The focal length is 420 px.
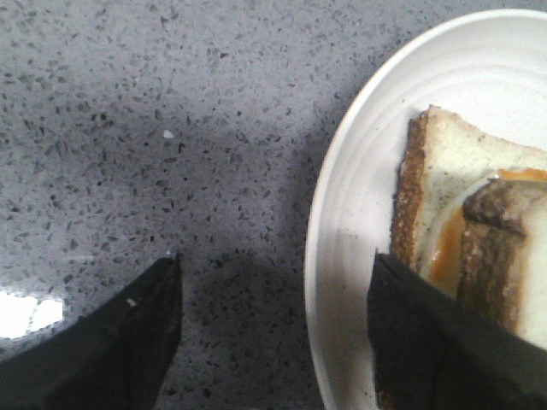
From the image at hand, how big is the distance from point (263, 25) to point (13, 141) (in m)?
0.092

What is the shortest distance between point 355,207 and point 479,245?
46 millimetres

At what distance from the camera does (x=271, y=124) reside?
0.496 ft

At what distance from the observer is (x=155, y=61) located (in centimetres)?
14.2

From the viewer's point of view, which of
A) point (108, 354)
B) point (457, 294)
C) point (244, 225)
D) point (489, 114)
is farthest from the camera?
point (489, 114)

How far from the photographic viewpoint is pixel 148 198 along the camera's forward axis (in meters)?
0.135

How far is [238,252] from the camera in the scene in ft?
0.464

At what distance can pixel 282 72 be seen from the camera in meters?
0.155

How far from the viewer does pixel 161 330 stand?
0.323 feet

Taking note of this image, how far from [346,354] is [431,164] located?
0.070 metres

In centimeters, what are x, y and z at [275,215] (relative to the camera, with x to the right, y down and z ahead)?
(0.1, 1.0, 14.7)

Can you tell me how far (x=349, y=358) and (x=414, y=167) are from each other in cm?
6.9

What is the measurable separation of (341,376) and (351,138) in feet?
0.248

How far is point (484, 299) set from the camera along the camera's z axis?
113 millimetres

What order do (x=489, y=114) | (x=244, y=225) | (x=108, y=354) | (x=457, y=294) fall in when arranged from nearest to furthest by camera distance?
(x=108, y=354), (x=457, y=294), (x=244, y=225), (x=489, y=114)

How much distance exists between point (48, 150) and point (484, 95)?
0.539 feet

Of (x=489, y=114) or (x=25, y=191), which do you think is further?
(x=489, y=114)

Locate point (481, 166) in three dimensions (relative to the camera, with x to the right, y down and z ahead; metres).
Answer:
(0.074, -0.007, 0.151)

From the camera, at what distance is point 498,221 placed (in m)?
0.107

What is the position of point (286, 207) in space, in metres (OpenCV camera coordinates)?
(0.004, 0.007, 0.149)

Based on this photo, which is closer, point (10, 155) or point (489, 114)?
point (10, 155)

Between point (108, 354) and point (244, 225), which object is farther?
point (244, 225)

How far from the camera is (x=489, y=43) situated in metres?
0.163
